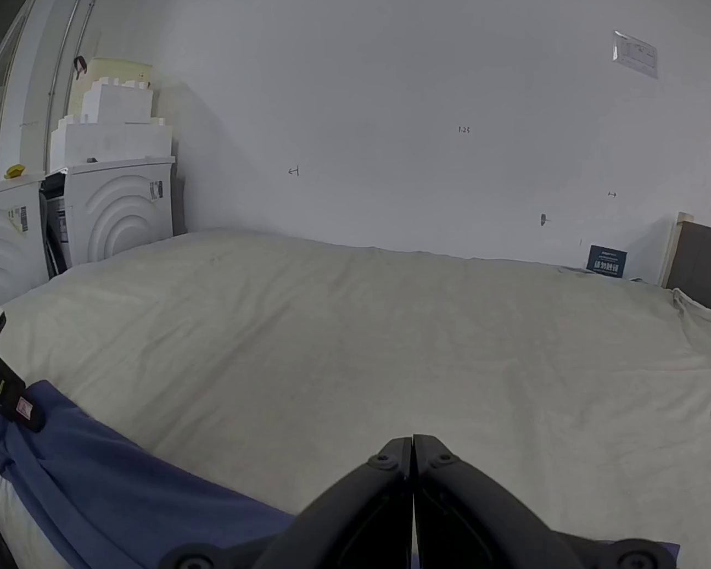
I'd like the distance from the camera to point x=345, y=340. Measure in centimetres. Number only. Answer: 47.0
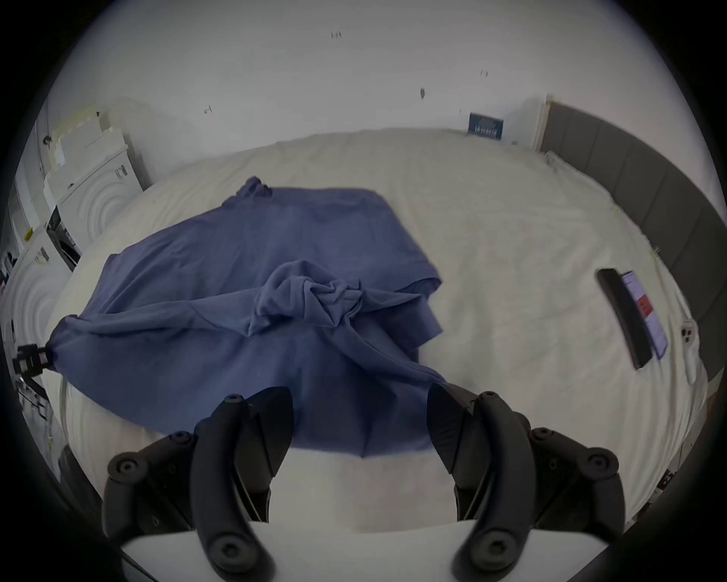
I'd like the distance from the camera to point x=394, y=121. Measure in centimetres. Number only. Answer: 72.6
